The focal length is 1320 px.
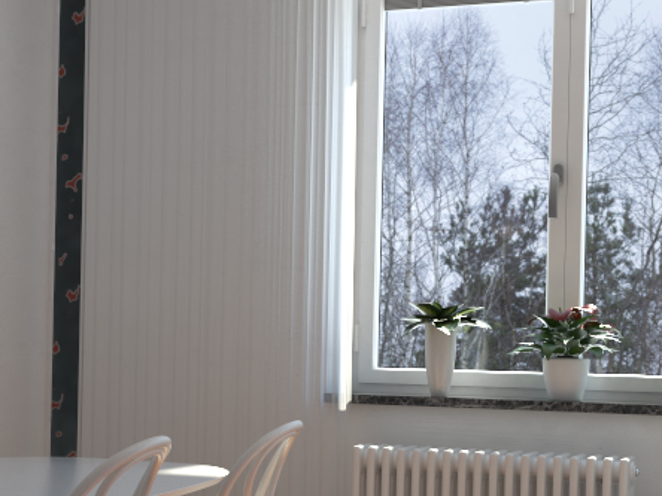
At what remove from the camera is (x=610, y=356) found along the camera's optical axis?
14.2ft

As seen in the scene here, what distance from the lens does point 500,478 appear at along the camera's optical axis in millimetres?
3983

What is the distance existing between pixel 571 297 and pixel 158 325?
4.62ft

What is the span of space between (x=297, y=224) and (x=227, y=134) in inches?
15.8

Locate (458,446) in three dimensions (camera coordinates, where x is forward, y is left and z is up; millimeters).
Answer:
(4221, -411, -640)

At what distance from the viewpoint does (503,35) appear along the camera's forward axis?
454 cm

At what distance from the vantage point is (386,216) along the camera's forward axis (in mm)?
4647

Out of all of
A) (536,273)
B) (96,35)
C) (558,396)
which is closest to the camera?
(558,396)

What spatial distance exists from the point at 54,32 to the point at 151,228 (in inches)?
34.0

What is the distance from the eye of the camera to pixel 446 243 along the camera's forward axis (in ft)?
14.9

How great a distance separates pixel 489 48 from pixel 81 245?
161cm

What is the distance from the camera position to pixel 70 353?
15.8 feet

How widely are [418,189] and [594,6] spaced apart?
0.85 metres

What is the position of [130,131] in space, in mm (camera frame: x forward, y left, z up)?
(4670, 694, 400)

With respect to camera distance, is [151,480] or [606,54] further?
[606,54]

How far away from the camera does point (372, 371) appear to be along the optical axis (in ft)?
15.0

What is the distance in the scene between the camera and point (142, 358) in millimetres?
4590

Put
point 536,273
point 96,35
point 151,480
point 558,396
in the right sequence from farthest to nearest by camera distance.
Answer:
point 96,35 > point 536,273 > point 558,396 > point 151,480

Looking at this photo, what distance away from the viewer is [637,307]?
4.30 meters

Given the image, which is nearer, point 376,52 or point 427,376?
point 427,376

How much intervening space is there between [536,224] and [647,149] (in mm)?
439

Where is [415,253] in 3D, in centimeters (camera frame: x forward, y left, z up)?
(460, -29, -2)

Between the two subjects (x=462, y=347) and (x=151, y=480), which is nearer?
(x=151, y=480)
